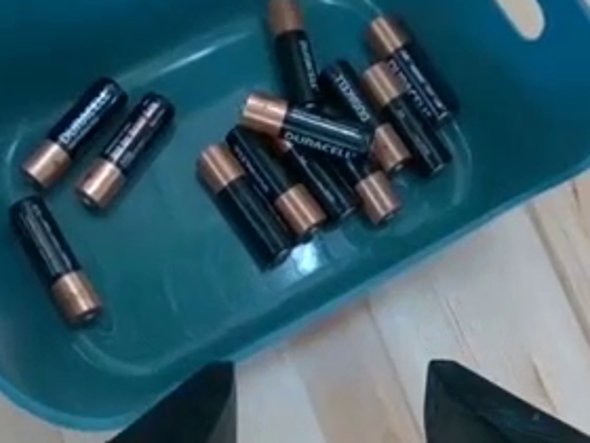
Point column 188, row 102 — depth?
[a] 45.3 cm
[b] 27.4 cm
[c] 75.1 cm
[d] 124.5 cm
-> b
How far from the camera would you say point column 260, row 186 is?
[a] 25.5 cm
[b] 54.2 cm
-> a
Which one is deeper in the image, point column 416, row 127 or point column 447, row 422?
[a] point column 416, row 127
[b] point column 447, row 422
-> a
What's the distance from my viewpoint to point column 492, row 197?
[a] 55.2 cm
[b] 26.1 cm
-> b
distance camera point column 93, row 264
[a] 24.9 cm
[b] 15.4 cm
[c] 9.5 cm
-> a
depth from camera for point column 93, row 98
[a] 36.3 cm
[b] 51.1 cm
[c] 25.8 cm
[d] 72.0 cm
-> c
